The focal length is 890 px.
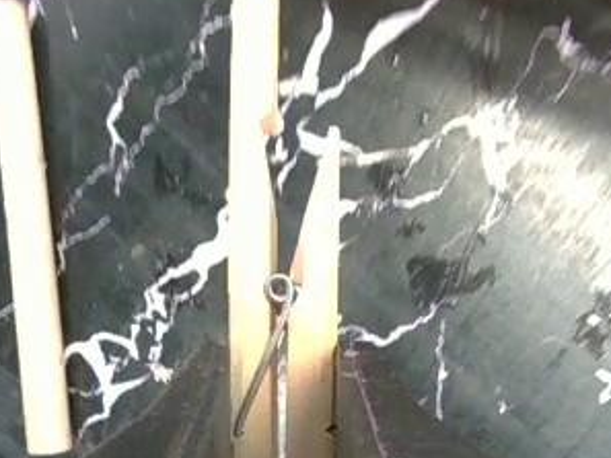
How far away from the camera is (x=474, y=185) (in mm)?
288

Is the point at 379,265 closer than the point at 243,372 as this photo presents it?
No

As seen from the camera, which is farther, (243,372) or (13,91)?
(13,91)

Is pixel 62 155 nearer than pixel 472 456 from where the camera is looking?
No

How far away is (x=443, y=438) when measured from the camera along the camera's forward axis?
0.320 ft

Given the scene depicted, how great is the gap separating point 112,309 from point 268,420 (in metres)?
0.176

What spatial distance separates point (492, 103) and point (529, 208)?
36mm

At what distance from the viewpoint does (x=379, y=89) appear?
29.3 centimetres

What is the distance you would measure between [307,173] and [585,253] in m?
0.092

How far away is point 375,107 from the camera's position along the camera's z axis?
0.960 feet

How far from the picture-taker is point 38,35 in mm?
308

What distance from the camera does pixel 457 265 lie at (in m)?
0.288

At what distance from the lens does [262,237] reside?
141 millimetres

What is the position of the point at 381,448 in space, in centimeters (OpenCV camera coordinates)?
(0.8, 2.4, 9.5)

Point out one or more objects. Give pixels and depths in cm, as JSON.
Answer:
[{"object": "sprung wooden clamp", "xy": [289, 358], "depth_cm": 13.8}]

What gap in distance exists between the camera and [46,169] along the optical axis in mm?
306

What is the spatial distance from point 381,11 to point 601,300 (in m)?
0.117

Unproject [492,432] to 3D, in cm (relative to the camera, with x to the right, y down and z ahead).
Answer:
(6.0, 6.5, 28.5)
